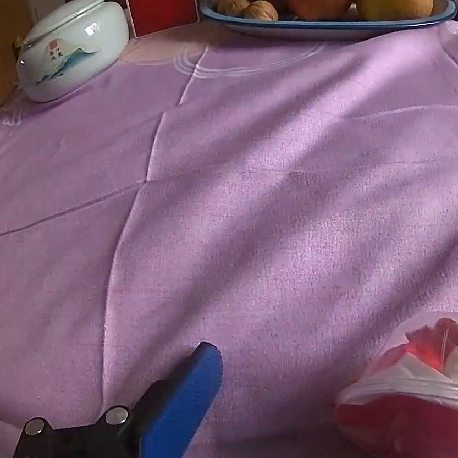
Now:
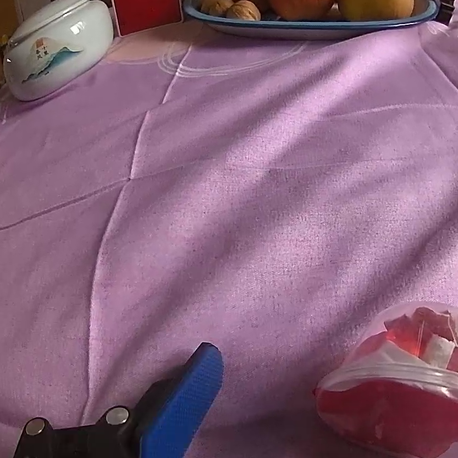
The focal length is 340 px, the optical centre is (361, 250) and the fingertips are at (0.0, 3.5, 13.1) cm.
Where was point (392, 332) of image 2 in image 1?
[413, 344]
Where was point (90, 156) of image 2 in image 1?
[105, 159]
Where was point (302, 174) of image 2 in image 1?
[323, 177]
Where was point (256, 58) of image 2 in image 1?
[273, 58]
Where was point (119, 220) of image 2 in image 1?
[134, 224]
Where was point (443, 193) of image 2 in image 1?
out of view
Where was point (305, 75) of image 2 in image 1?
[324, 76]
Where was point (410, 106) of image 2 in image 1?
[432, 107]
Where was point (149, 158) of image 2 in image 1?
[166, 160]
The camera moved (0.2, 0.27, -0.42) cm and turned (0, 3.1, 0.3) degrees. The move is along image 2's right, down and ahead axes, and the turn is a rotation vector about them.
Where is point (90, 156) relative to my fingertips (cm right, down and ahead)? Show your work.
In image 1: (105, 159)
Lens distortion: too large to triangulate
Depth ≈ 15.9 cm
Right of the camera ≈ -17.3 cm
Down from the camera ≈ -6.0 cm
Offset = (right, down, depth) - fingertips = (-17.3, -6.0, 15.9) - (0.0, 3.5, 13.1) = (-17.3, -9.5, 2.8) cm
Between the fingers? no
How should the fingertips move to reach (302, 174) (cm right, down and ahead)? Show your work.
In image 1: (323, 177)
Lens distortion: small
With the camera's turn undone = (323, 177) rotated by (0, -3.1, -0.3) degrees = (304, 177)
Disparity in y = 177 - 174 = 3 px, too small to triangulate
Depth ≈ 16.5 cm
Right of the camera = (x - centre x) × depth / focal length = (302 - 361) × 16.5 / 340 = -2.9 cm
Down from the camera = (y - centre y) × depth / focal length = (174 - 250) × 16.5 / 340 = -3.7 cm
Offset = (right, down, depth) - fingertips = (-2.9, -3.7, 16.5) - (0.0, 3.5, 13.1) = (-2.9, -7.2, 3.4) cm
Between the fingers? no
